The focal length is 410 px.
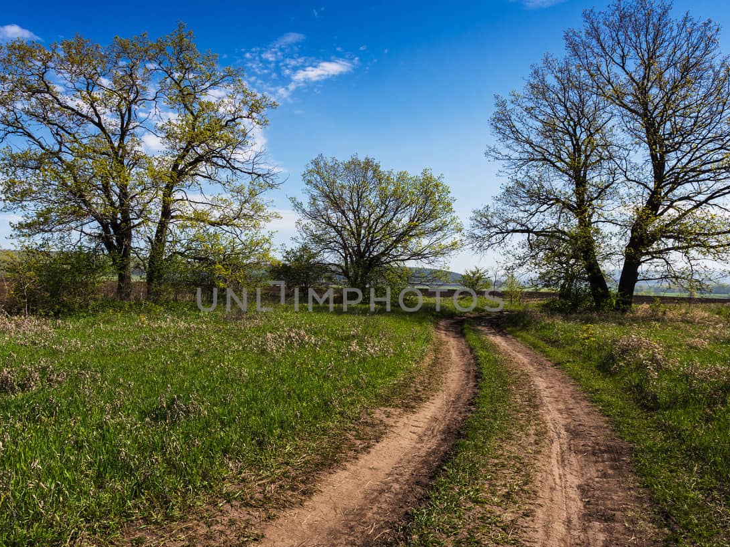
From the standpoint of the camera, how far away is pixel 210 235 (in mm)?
22241

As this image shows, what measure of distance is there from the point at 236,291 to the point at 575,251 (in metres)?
20.7

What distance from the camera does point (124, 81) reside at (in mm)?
22081

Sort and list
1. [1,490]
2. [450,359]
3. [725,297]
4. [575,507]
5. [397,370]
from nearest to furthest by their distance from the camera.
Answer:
[1,490], [575,507], [397,370], [450,359], [725,297]

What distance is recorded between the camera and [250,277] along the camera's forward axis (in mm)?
24098

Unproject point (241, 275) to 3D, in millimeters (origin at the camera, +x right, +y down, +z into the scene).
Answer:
(-7178, 223, 23356)

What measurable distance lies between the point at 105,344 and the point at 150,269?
40.3 ft

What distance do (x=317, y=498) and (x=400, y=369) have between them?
6382 mm

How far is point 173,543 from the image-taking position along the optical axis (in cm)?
367

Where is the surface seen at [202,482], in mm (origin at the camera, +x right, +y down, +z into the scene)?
(-1906, 2466, 4576)

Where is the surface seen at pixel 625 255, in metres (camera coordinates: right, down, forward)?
(15.53, -0.97, 25.34)

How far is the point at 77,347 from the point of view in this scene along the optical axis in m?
10.3

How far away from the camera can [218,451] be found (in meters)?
5.23

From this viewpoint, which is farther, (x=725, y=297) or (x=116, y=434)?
(x=725, y=297)

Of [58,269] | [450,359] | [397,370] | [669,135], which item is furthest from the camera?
[669,135]

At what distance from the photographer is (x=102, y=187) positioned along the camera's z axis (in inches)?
788

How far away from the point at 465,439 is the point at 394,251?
100 ft

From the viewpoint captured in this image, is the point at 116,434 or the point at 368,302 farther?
the point at 368,302

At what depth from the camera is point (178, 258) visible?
22.4 m

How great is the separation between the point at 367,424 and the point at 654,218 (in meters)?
23.7

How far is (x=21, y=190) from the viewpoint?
18.4 metres

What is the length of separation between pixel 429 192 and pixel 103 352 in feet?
95.4

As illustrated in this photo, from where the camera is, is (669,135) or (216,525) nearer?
(216,525)
